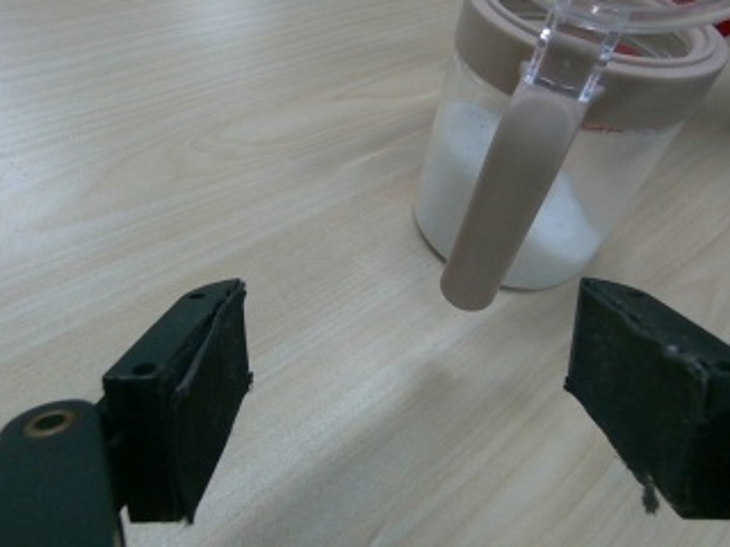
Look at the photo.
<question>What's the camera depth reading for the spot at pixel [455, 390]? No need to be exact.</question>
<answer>16 centimeters from the camera.</answer>
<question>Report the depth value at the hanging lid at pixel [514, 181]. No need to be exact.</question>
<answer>The camera is 12 centimeters from the hanging lid at pixel [514, 181].</answer>
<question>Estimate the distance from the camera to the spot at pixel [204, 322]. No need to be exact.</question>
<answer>Roughly 8 centimeters from the viewpoint.</answer>
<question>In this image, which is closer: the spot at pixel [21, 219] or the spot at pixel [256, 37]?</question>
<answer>The spot at pixel [21, 219], by the look of it.</answer>
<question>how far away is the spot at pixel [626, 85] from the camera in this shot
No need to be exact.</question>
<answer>Roughly 13 centimeters.</answer>
